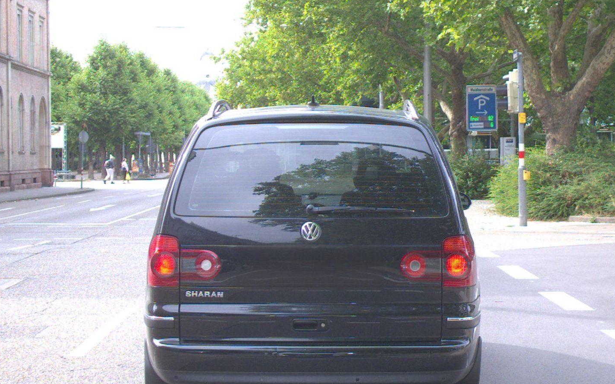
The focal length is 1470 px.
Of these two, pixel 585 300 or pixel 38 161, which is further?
pixel 38 161

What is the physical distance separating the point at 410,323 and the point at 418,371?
0.23 m

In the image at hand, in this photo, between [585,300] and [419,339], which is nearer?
[419,339]

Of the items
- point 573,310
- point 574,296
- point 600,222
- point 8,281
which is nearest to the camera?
point 573,310

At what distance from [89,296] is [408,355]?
8.45 m

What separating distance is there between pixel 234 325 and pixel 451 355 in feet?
3.32

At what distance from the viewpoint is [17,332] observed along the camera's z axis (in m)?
11.9

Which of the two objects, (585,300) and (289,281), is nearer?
(289,281)

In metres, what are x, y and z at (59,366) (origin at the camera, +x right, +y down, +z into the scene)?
(-1.70, 1.19, 10.16)

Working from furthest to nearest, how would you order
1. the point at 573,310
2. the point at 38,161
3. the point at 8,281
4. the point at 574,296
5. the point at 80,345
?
the point at 38,161
the point at 8,281
the point at 574,296
the point at 573,310
the point at 80,345

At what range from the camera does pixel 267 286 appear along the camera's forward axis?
6.84 m

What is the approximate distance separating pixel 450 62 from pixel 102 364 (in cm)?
4529

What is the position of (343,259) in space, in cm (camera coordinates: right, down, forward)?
(17, 31, 676)

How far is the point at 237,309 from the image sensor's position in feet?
22.8

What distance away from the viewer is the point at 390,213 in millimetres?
7531

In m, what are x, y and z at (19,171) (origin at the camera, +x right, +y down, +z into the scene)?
(-12.72, -0.92, 65.29)

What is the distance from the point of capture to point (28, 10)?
6924 cm

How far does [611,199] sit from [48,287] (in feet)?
54.7

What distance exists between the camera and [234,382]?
22.5ft

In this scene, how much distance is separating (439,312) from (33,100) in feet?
216

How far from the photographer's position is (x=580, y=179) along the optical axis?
31343 millimetres

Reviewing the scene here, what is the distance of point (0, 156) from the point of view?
61507mm

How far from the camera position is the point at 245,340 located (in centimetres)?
687
